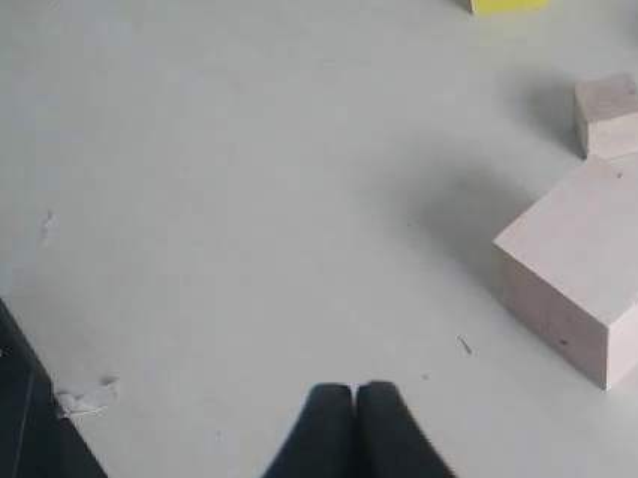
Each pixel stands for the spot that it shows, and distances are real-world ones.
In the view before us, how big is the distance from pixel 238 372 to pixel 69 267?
0.19 meters

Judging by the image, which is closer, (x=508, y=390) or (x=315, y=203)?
(x=508, y=390)

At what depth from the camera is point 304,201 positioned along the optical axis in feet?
1.85

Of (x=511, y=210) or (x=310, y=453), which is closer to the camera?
(x=310, y=453)

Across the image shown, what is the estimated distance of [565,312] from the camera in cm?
38.7

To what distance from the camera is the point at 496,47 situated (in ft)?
1.97

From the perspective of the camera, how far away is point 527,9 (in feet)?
2.02

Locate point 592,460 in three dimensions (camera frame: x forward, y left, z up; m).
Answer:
(0.398, -0.148, -0.120)

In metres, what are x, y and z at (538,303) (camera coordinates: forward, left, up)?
(0.409, -0.123, -0.036)

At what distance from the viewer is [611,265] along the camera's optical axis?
37.2 cm

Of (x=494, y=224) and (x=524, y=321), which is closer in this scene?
(x=524, y=321)

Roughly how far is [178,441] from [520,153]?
30.9 centimetres

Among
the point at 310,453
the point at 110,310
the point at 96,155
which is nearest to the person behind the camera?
the point at 310,453

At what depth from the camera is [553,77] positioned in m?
0.56

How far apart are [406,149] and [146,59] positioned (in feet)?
1.01

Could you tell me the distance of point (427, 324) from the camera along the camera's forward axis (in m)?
0.47

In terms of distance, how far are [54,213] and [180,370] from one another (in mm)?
213

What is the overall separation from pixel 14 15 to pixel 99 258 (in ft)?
1.33

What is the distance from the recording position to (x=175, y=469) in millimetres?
468

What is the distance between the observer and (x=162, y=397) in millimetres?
501

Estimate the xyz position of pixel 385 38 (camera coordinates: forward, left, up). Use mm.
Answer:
(646, -59, 176)

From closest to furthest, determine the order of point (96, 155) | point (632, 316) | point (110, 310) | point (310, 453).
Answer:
point (310, 453), point (632, 316), point (110, 310), point (96, 155)

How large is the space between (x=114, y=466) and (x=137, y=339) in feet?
0.30
